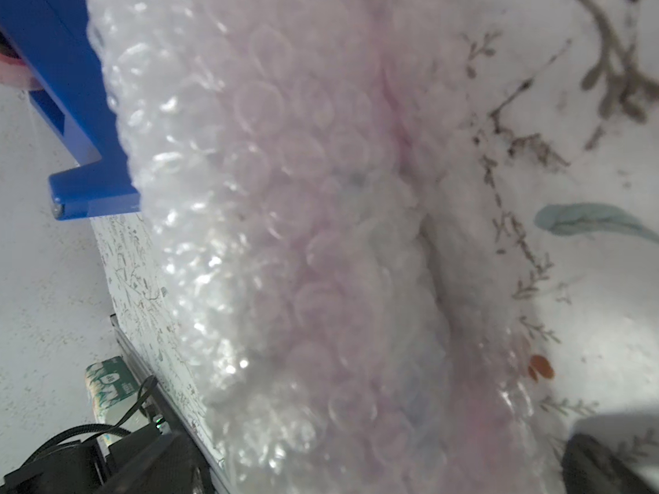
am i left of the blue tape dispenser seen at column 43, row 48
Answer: No.
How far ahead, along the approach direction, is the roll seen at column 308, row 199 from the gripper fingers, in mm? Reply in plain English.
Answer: Counting only the direction the gripper points, the roll seen at column 308, row 199 is ahead of the jaw tips by 16 millimeters.
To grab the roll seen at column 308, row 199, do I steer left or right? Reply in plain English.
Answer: To grasp the roll seen at column 308, row 199, the jaws have to slide left.
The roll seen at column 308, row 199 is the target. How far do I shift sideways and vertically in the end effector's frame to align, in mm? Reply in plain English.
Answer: The alignment correction needed for the roll seen at column 308, row 199 in the end effector's frame is 16 millimeters to the left and 57 millimeters up.
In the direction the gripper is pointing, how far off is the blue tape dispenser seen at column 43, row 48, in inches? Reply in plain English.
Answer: The approach depth from the fingertips to the blue tape dispenser seen at column 43, row 48 is about 5.7 inches.
